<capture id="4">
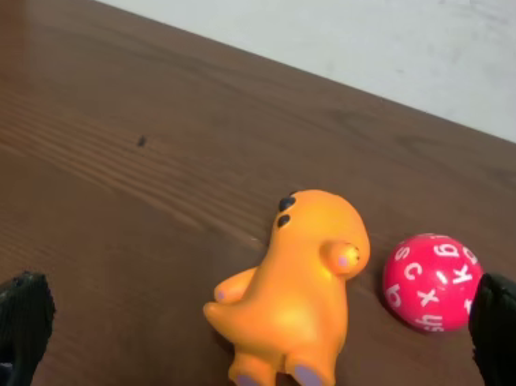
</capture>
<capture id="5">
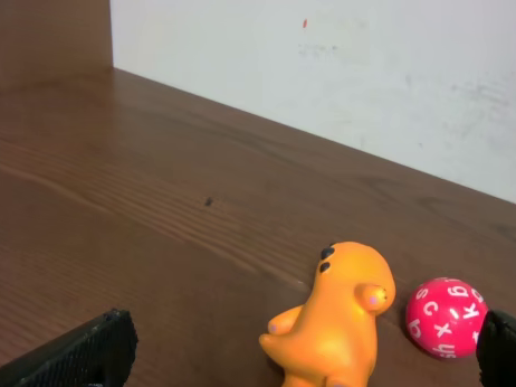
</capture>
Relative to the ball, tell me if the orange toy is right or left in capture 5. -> Left
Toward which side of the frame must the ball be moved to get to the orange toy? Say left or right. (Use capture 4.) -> Left
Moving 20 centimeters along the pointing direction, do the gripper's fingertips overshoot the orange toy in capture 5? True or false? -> True
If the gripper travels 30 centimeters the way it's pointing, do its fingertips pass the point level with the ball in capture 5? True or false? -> True
